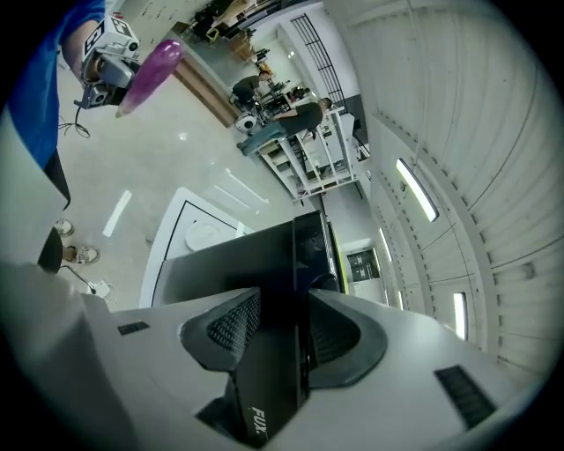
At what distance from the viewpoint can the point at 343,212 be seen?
5.944 m

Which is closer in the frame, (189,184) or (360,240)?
(189,184)

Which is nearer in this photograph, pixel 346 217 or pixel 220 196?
pixel 220 196

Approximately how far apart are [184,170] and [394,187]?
14.655ft

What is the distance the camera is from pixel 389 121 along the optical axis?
1.860 meters

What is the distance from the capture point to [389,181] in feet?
10.369

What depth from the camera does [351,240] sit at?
19.120 ft

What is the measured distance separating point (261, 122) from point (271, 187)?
1.575 meters

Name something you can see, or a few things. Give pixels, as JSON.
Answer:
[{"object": "fridge door", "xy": [263, 265]}, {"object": "eggplant", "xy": [148, 73]}]

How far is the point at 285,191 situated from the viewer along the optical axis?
3722mm

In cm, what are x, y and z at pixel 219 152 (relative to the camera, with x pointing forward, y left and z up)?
(177.4, 99.8, 109.1)

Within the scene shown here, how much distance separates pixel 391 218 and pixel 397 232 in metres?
0.513

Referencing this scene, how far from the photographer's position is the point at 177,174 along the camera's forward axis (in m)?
1.143

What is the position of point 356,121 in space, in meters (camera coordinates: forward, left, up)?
(5.742, -3.969, 5.717)

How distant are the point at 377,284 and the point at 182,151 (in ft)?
27.704

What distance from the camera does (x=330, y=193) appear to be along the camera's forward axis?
623.9cm

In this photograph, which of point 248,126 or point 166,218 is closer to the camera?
point 166,218

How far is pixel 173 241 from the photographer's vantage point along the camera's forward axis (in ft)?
1.245
